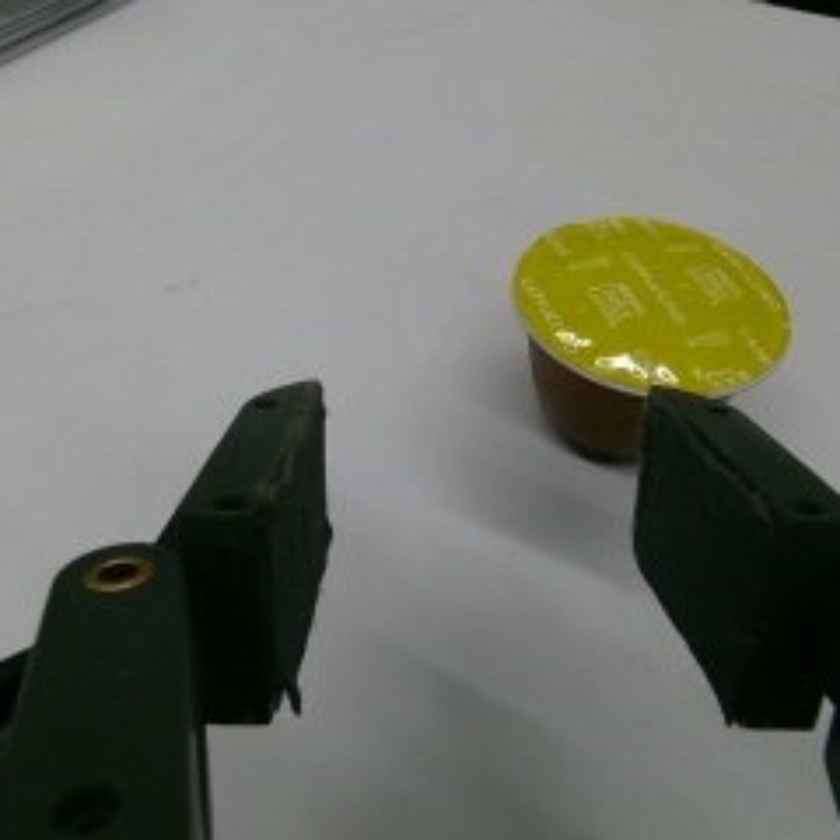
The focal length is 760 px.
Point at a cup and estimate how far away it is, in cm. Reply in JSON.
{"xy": [649, 323], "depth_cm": 14.0}
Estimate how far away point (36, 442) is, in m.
0.167
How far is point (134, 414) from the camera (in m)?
0.173
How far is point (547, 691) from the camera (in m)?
0.135
